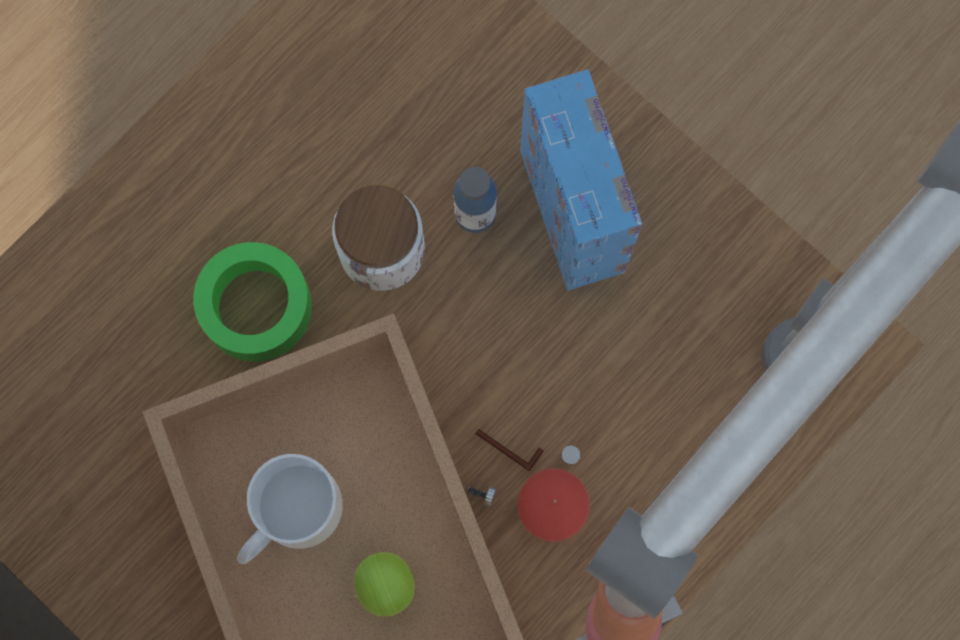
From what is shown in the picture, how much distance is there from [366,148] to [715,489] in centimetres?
74.8

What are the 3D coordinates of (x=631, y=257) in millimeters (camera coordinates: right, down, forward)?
(155, -64, 1807)

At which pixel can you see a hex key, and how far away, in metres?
[510, 453], 1.764 metres

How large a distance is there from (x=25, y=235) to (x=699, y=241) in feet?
2.27

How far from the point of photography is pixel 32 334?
1.79m

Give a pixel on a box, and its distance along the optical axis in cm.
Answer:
[578, 179], 161.1 cm

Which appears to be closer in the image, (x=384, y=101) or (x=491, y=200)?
(x=491, y=200)

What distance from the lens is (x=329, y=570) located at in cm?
174.5

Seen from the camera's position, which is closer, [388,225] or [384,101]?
[388,225]

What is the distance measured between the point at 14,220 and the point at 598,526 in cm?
139.2

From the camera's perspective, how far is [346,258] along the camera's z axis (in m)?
1.72

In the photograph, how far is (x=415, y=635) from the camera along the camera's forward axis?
1.73 m

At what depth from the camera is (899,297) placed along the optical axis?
3.800 ft

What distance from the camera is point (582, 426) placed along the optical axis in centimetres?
177.5

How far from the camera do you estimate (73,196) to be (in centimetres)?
182.1

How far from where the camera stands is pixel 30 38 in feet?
9.35

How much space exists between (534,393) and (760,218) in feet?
0.97

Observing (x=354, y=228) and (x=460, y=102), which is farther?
(x=460, y=102)

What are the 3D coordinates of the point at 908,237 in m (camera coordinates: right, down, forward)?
(0.279, -0.054, 1.150)
